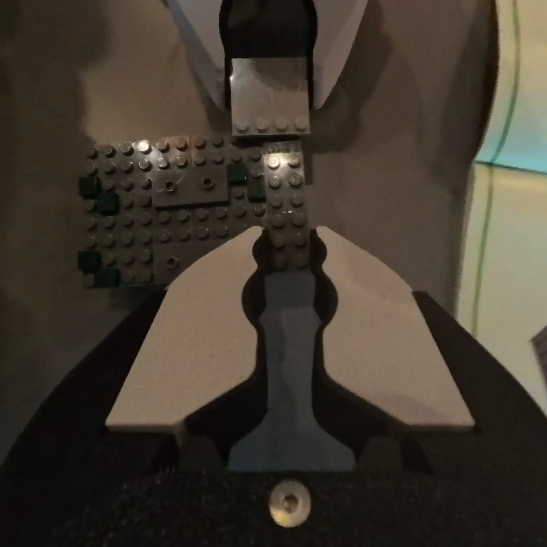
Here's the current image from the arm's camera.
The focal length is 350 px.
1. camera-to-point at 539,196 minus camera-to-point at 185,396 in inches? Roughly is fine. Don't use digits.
Four inches
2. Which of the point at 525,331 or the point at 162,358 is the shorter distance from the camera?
The point at 162,358
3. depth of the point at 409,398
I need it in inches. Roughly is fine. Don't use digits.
Three inches
